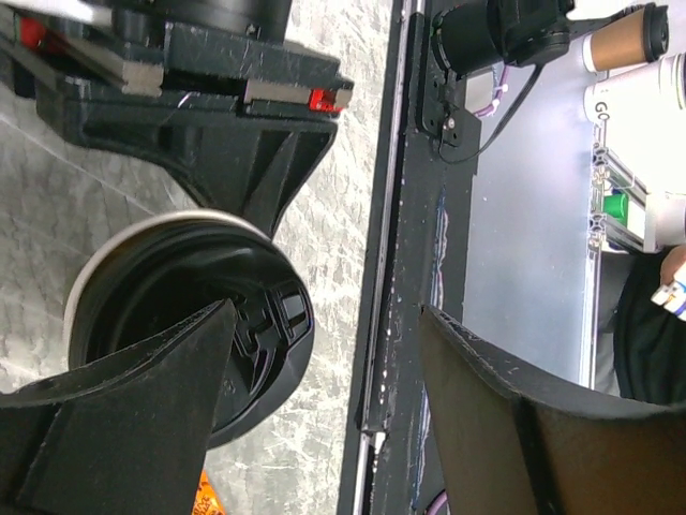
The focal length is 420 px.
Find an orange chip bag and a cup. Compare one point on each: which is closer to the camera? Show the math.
Orange chip bag: pixel (208, 494), depth ≈ 26.3 cm
Cup: pixel (637, 40), depth ≈ 64.0 cm
Depths: 26.3 < 64.0
Closer to the camera: orange chip bag
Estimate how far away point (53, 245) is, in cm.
21.8
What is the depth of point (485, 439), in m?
0.081
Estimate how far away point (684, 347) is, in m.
0.816
